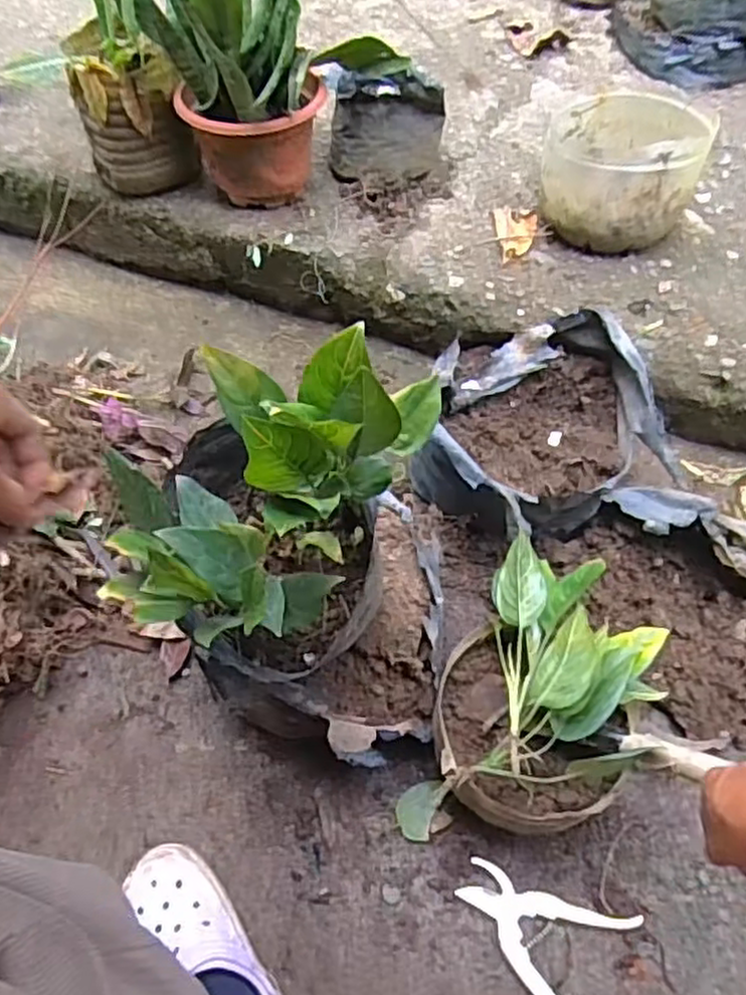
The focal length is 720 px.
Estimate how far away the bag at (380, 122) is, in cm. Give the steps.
Opposite edges: (387, 77), (387, 186)
Physical span ≈ 16.2 cm
Span in the image = 186 - 77 = 109 px
Depth = focal length · physical span / span in the image = 720 · 16.2 / 109 = 107.0 cm
